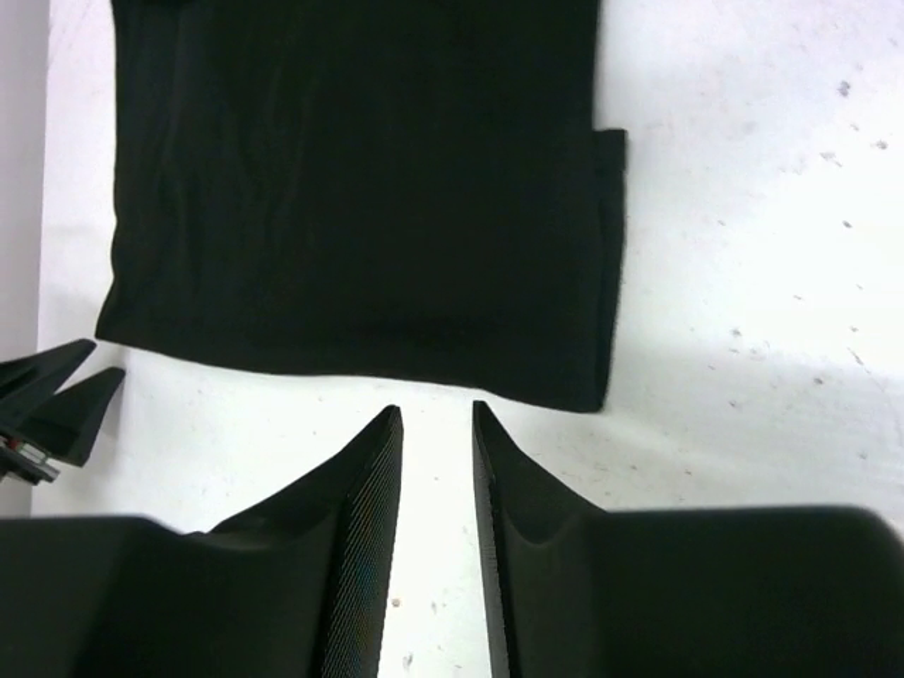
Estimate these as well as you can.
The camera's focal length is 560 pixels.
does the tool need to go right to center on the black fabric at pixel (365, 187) no
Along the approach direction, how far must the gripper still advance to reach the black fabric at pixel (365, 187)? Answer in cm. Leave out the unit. 15.8
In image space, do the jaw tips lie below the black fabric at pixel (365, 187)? yes
